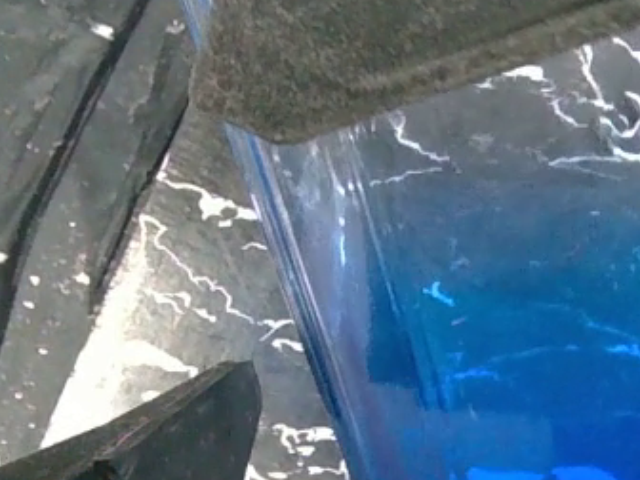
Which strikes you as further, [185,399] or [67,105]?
[67,105]

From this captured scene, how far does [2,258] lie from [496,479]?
26.4cm

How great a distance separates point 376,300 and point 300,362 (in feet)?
0.744

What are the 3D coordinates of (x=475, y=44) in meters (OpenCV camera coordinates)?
(0.016, -0.020, 0.082)

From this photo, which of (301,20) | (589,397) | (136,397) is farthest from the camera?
(136,397)

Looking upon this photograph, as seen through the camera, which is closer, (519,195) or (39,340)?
(519,195)

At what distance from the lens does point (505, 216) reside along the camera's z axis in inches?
4.18

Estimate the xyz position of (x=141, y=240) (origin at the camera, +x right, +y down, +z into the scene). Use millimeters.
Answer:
(-66, 1, 341)

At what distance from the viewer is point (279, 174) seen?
110mm

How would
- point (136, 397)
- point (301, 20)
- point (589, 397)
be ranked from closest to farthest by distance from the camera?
point (301, 20) < point (589, 397) < point (136, 397)

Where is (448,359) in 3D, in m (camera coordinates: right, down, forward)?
(0.018, 0.017, 0.116)

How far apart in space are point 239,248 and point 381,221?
0.236m

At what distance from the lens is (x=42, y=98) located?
1.153ft

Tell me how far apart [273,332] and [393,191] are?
0.775 feet

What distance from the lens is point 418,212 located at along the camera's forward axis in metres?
0.109

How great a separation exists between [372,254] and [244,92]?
30 mm

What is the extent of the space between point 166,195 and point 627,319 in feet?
0.842

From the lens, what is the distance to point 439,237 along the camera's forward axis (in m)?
0.109

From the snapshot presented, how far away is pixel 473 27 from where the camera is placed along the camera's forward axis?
82 mm

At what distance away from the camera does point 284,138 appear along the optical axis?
9.6 centimetres

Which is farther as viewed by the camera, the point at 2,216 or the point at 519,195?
the point at 2,216

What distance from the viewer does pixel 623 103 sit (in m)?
0.098

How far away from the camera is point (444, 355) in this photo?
116 millimetres
